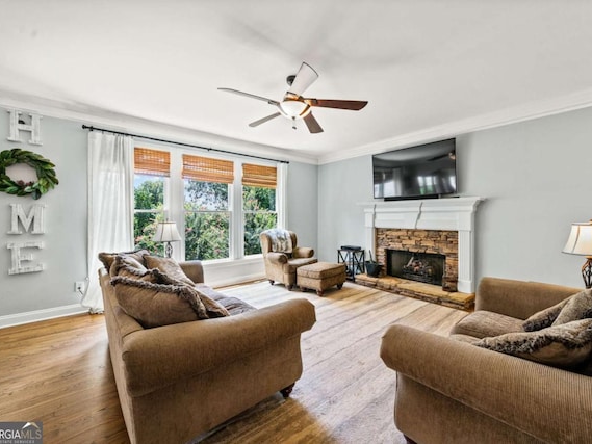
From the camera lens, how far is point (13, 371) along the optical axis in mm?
2241

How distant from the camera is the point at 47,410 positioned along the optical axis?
5.87ft

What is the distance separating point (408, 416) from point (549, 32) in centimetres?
282

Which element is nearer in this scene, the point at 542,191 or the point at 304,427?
the point at 304,427

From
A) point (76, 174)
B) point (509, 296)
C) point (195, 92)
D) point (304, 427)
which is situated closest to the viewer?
point (304, 427)

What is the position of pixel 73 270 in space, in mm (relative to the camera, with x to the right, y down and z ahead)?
(-2812, 622, 3512)

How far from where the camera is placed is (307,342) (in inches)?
102

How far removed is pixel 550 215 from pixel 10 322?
640 cm

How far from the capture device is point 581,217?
2.84 metres

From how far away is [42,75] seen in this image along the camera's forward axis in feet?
8.91

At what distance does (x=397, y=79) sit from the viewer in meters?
2.61

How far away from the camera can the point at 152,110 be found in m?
3.54

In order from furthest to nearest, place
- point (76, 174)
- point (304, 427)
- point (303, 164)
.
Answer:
point (303, 164) → point (76, 174) → point (304, 427)

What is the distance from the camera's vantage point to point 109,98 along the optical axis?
319 centimetres

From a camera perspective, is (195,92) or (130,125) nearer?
(195,92)

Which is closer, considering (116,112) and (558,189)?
(558,189)

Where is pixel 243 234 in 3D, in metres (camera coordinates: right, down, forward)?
(-0.97, 0.24, 5.10)

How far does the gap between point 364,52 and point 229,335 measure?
7.73 feet

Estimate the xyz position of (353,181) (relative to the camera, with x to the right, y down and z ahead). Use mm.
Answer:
(1190, -832, 5387)

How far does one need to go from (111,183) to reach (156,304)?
3.05 meters

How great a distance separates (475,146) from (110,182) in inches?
200

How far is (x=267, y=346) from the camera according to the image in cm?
158

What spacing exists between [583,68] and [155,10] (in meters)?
3.65
